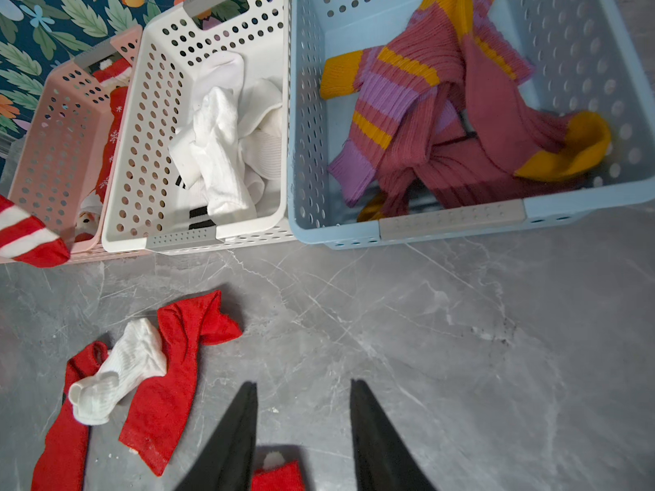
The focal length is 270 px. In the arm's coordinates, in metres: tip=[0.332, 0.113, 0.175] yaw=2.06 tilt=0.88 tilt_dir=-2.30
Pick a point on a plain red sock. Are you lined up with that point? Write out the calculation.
Plain red sock: pixel (194, 323)
Going straight down, the gripper lands at: (370, 365)
Offset right in the picture ≈ -0.180 m
Offset up in the picture ≈ 0.035 m
Picture right, in the arm's axes = (cos(yaw), sin(yaw)) = (cos(2.06), sin(2.06)) = (-0.470, 0.883)
Picture up, in the arm's axes = (-sin(yaw), cos(yaw)) = (-0.883, -0.470)
Move = offset right × picture right + offset up × picture up = -0.180 × (-0.470, 0.883) + 0.035 × (-0.883, -0.470) = (0.054, -0.175) m
New position = tip + move = (0.332, 0.113) + (0.054, -0.175) = (0.386, -0.062) m
Length of the move = √(0.054² + (-0.175)²) = 0.183 m
Lined up (within 0.02 m)? 0.183 ≥ 0.02, so no
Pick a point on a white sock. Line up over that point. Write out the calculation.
White sock: pixel (136, 362)
Going straight down, the gripper lands at: (370, 365)
Offset right in the picture ≈ -0.244 m
Offset up in the picture ≈ -0.004 m
Picture right, in the arm's axes = (cos(yaw), sin(yaw)) = (cos(2.06), sin(2.06)) = (-0.470, 0.883)
Picture up, in the arm's axes = (-sin(yaw), cos(yaw)) = (-0.883, -0.470)
Move = offset right × picture right + offset up × picture up = -0.244 × (-0.470, 0.883) + (-0.004) × (-0.883, -0.470) = (0.118, -0.214) m
New position = tip + move = (0.332, 0.113) + (0.118, -0.214) = (0.450, -0.101) m
Length of the move = √(0.118² + (-0.214)²) = 0.244 m
Lined up already (within 0.02 m)? 0.244 ≥ 0.02, so no
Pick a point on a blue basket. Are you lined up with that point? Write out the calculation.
Blue basket: pixel (570, 36)
Going straight down, the gripper lands at: (370, 365)
Offset right in the picture ≈ 0.169 m
Offset up in the picture ≈ 0.214 m
Picture right, in the arm's axes = (cos(yaw), sin(yaw)) = (cos(2.06), sin(2.06)) = (-0.470, 0.883)
Picture up, in the arm's axes = (-sin(yaw), cos(yaw)) = (-0.883, -0.470)
Move = offset right × picture right + offset up × picture up = 0.169 × (-0.470, 0.883) + 0.214 × (-0.883, -0.470) = (-0.268, 0.049) m
New position = tip + move = (0.332, 0.113) + (-0.268, 0.049) = (0.064, 0.162) m
Length of the move = √((-0.268)² + 0.049²) = 0.272 m
Lined up (within 0.02 m)? 0.272 ≥ 0.02, so no
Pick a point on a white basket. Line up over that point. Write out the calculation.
White basket: pixel (147, 213)
Going straight down, the gripper lands at: (370, 365)
Offset right in the picture ≈ -0.243 m
Offset up in the picture ≈ 0.153 m
Picture right, in the arm's axes = (cos(yaw), sin(yaw)) = (cos(2.06), sin(2.06)) = (-0.470, 0.883)
Picture up, in the arm's axes = (-sin(yaw), cos(yaw)) = (-0.883, -0.470)
Move = offset right × picture right + offset up × picture up = -0.243 × (-0.470, 0.883) + 0.153 × (-0.883, -0.470) = (-0.021, -0.286) m
New position = tip + move = (0.332, 0.113) + (-0.021, -0.286) = (0.311, -0.173) m
Length of the move = √((-0.021)² + (-0.286)²) = 0.287 m
Lined up already (within 0.02 m)? 0.287 ≥ 0.02, so no
